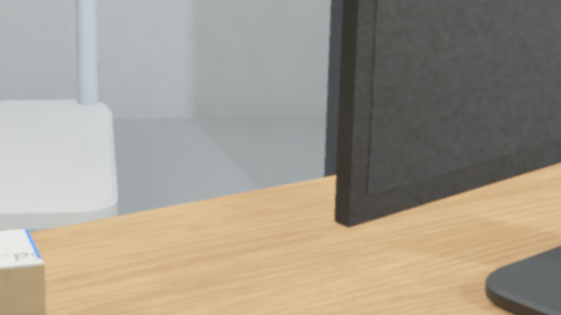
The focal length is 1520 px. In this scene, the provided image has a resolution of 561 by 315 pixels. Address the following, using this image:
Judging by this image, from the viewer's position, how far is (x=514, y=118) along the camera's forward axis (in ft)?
2.062

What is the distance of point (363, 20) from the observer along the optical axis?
21.79 inches

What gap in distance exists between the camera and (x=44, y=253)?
824 millimetres

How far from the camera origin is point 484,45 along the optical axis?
60.4 centimetres

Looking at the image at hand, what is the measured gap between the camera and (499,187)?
951mm

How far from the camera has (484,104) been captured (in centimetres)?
61.3

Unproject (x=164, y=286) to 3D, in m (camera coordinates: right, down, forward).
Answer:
(-0.060, 0.067, 0.785)

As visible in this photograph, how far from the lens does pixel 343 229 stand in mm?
873

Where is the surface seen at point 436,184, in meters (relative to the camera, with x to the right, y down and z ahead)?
(0.062, 0.011, 0.606)

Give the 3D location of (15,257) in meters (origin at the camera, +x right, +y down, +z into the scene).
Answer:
(-0.125, 0.047, 0.710)

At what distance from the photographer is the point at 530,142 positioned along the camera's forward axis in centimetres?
64.0

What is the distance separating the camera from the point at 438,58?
23.09 inches
